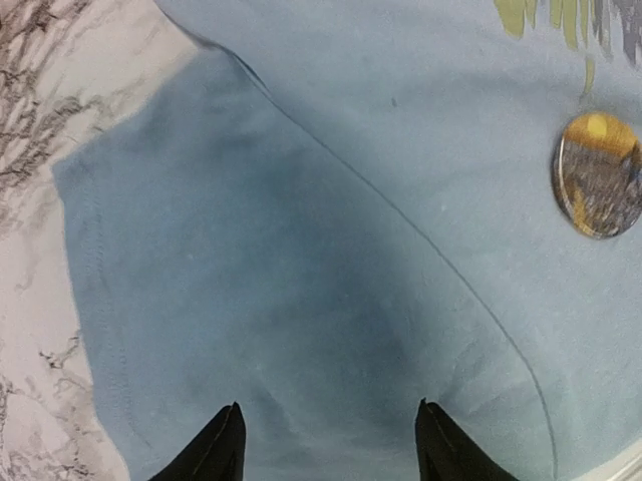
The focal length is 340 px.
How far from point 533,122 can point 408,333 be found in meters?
0.081

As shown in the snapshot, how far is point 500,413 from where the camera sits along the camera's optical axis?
0.101 metres

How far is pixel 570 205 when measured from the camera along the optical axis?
0.091 m

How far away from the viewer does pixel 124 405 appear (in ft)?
0.411

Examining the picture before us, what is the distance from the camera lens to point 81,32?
11.2cm

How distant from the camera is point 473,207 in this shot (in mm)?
96

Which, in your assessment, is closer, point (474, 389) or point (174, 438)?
point (474, 389)

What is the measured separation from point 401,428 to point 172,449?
102 millimetres

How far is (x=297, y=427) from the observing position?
11.3 cm

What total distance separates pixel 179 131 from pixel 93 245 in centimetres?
6.2

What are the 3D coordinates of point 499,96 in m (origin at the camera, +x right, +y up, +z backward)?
(0.055, 0.048, -0.092)

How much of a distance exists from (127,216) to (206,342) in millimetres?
57

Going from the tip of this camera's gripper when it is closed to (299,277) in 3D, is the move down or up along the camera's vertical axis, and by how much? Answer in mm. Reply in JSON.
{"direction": "up", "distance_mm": 44}

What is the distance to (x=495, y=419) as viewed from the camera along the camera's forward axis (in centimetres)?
10.2

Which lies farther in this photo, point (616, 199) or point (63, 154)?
point (63, 154)

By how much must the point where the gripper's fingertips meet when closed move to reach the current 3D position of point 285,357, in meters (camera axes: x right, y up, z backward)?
(-0.015, 0.016, -0.018)

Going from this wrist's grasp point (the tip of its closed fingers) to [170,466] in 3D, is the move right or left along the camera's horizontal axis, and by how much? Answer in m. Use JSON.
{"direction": "left", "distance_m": 0.036}

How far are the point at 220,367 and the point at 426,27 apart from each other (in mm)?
138

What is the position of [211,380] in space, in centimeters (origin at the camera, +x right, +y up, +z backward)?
(-4.4, -5.0, -11.6)

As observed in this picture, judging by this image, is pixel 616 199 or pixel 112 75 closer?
pixel 616 199

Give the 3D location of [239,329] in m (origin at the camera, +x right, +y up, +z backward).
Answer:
(-0.030, -0.028, -0.112)

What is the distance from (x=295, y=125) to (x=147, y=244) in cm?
6.9

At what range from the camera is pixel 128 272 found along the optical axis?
0.117m

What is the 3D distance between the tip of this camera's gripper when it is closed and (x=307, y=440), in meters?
0.029

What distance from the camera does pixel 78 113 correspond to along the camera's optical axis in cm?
11.5
